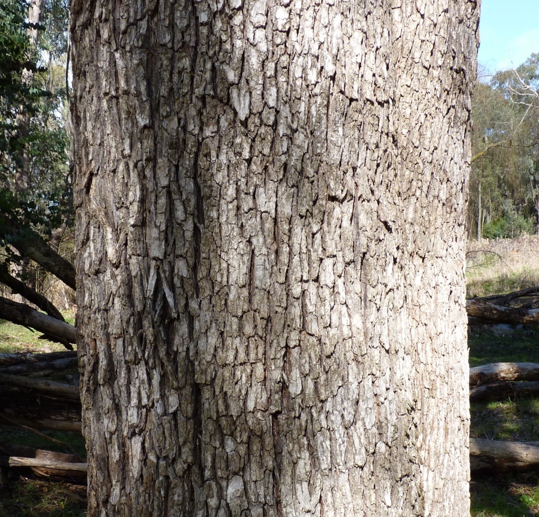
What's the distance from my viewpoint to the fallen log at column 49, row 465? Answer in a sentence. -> It's roughly 4.9 m from the lens.
